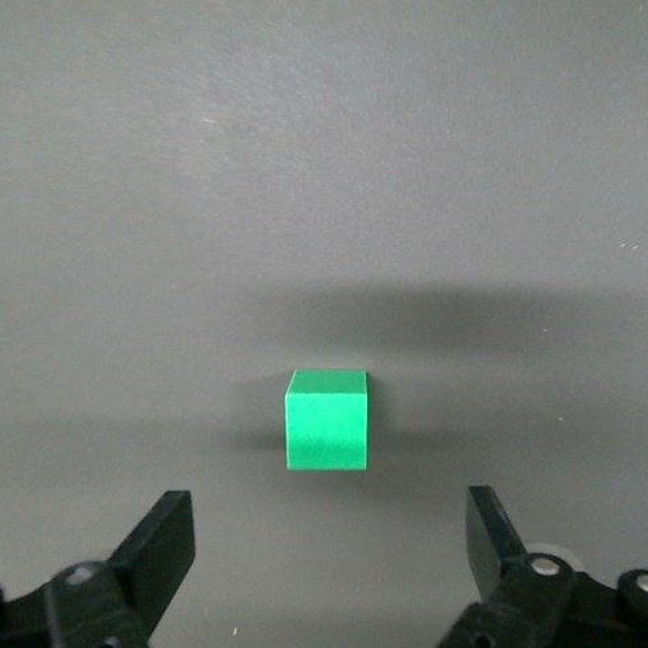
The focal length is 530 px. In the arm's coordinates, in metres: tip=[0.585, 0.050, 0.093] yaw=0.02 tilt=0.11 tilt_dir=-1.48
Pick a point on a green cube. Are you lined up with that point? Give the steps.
Green cube: pixel (326, 398)
Spot straight below the gripper: (338, 453)
Gap right in the image ≈ -0.005 m
Gap up in the image ≈ 0.024 m
Image right, in the arm's axes = (cos(yaw), sin(yaw)) = (cos(0.02), sin(0.02)) = (1.000, 0.020)
Image up, in the arm's axes = (-sin(yaw), cos(yaw)) = (-0.020, 1.000)
Move = gap right * image right + gap up * image up = -0.005 * (1.000, 0.020) + 0.024 * (-0.020, 1.000) = (-0.005, 0.024) m
Goal = tip + move = (0.585, 0.050) + (-0.005, 0.024) = (0.580, 0.074) m
Distance to move = sqrt((-0.005)^2 + 0.024^2) = 0.025 m
Lined up (within 0.02 m)? 0.025 >= 0.02, so no
